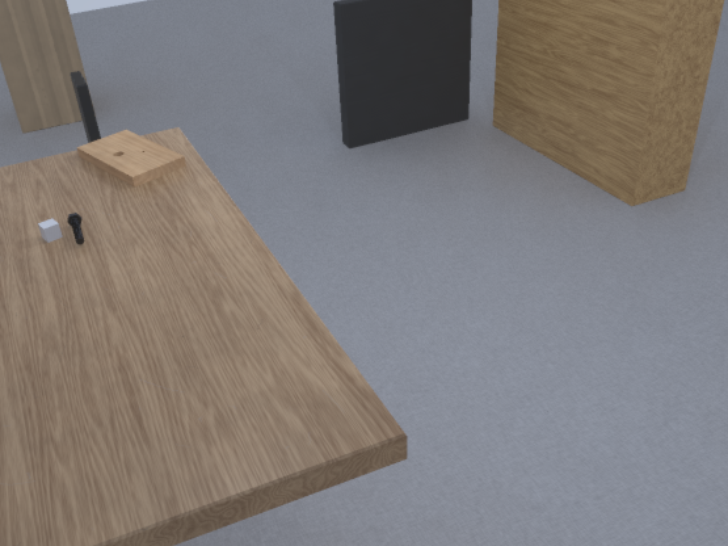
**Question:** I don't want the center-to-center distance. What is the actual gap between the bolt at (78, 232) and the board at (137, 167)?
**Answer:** 10.3 centimetres

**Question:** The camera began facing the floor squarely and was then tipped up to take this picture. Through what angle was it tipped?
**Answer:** 57 degrees

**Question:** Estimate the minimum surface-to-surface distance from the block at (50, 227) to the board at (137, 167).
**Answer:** 13.4 centimetres

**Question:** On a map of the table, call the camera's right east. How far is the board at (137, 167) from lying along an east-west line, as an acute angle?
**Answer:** 45 degrees

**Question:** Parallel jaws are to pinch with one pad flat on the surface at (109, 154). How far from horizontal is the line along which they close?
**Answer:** 89 degrees

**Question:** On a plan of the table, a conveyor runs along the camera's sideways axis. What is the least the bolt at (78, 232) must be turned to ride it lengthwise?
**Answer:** 66 degrees

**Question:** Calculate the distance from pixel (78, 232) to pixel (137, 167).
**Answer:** 17.6 centimetres

